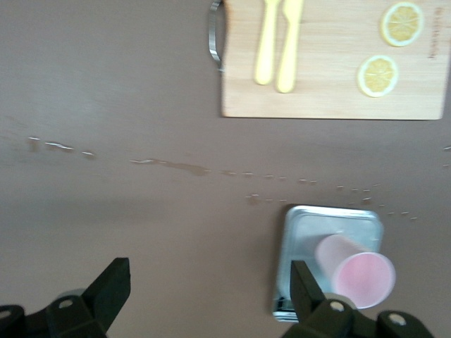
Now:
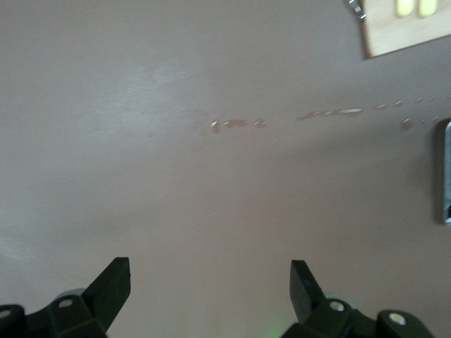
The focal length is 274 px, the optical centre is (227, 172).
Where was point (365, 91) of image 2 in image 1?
[214, 151]
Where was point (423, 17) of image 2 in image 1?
[279, 92]
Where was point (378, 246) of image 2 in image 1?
[204, 329]
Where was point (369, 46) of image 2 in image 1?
[223, 104]
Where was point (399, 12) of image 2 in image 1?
[257, 79]
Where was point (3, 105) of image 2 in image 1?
out of view
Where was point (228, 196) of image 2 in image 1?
[33, 233]
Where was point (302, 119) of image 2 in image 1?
[139, 164]
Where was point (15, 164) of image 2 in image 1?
out of view
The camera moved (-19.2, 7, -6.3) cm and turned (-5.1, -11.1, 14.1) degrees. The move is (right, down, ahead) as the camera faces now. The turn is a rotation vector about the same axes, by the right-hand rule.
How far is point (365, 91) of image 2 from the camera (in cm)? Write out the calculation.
Same point in image 1: (214, 151)
Lens distortion: small
Corrected for the turn = (214, 151) rotated by (5.1, 11.1, -14.1) degrees = (259, 123)
Parallax in x = 259 − 365 = -106 px
Pixels from centre = 259 − 227 = 32 px
Depth = (focal length × move right − pixels from centre × move ahead) ÷ parallax = (274 × (-19.2) − 32 × (-6.3)) ÷ (-106) = (-5260.8 − (-201.6)) ÷ (-106) = -5059.2 ÷ (-106) = 47.7 cm
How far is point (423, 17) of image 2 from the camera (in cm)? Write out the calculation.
Same point in image 1: (279, 92)
Lens distortion: small
Corrected for the turn = (279, 92) rotated by (5.1, 11.1, -14.1) degrees = (312, 42)
Parallax in x = 312 − 423 = -111 px
Pixels from centre = 312 − 227 = 85 px
Depth = (focal length × move right − pixels from centre × move ahead) ÷ parallax = (274 × (-19.2) − 85 × (-6.3)) ÷ (-111) = (-5260.8 − (-535.5)) ÷ (-111) = -4725.3 ÷ (-111) = 42.6 cm
